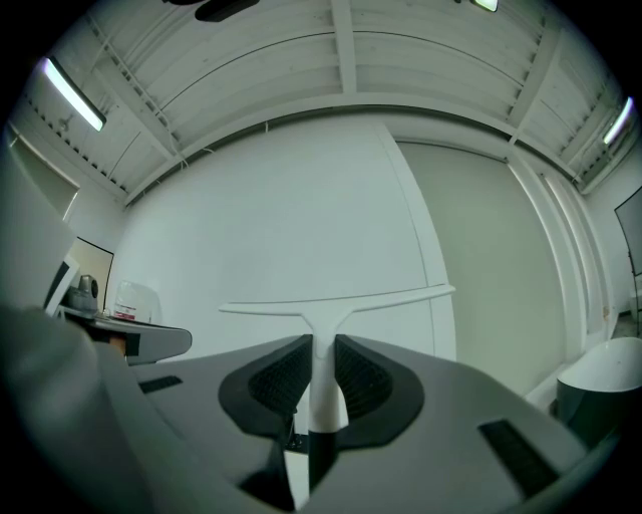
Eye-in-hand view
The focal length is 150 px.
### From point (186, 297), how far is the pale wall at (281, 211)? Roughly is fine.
About 27 in

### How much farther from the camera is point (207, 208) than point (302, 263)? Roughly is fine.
About 10 in

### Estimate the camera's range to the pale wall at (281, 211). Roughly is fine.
About 28 in

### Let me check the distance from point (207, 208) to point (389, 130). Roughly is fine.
About 60 in

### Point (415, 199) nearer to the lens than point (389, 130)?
Yes

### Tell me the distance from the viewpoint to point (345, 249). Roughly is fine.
About 23 in

